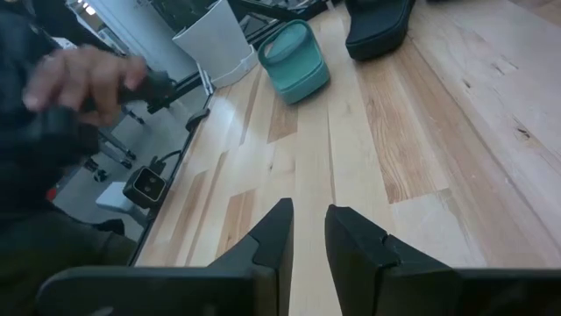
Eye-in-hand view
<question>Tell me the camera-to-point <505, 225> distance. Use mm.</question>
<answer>Roughly 170 millimeters</answer>
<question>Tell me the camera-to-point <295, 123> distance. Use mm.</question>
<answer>Roughly 377 millimeters</answer>
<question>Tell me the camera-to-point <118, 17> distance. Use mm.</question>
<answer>Roughly 3360 millimeters</answer>
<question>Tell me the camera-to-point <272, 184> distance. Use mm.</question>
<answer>Roughly 317 millimeters</answer>
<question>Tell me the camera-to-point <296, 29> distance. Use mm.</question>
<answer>Roughly 526 millimeters</answer>
